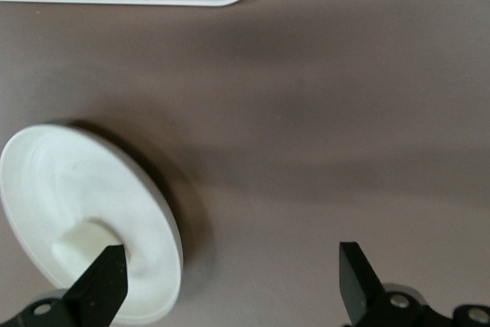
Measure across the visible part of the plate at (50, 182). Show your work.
True size ≈ 18.5 cm
Edge pixels: (10, 140), (174, 304)
Size in pixels = √((174 − 10)² + (304 − 140)²) = 232 px
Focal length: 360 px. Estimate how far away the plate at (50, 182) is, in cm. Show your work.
Depth = focal length × true size ÷ size in pixels = 360 × 18.5 ÷ 232 = 28.7 cm
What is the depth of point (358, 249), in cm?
13.8
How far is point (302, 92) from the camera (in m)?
0.21
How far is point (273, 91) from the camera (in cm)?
21.9
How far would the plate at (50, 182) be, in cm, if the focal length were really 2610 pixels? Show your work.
Depth = focal length × true size ÷ size in pixels = 2610 × 18.5 ÷ 232 = 208.1 cm
